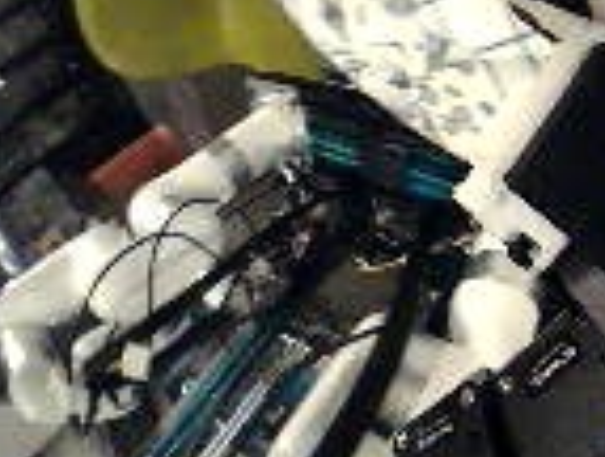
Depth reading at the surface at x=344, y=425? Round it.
From where the picture was taken, the surface at x=344, y=425 is about 22 cm away.

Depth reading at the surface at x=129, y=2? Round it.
From where the picture was taken, the surface at x=129, y=2 is about 69 cm away.

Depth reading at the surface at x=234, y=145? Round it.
From where the picture was taken, the surface at x=234, y=145 is about 54 cm away.

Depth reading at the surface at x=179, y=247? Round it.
From where the picture was taken, the surface at x=179, y=247 is about 42 cm away.

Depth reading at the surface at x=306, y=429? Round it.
From where the picture was taken, the surface at x=306, y=429 is about 24 cm away.

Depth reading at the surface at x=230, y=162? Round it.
From where the picture was taken, the surface at x=230, y=162 is about 53 cm away.

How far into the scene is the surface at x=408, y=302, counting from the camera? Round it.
The surface at x=408, y=302 has a depth from the camera of 30 cm.

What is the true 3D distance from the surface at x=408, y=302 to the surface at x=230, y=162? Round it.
A string stretched from the surface at x=408, y=302 to the surface at x=230, y=162 would measure 36 cm.

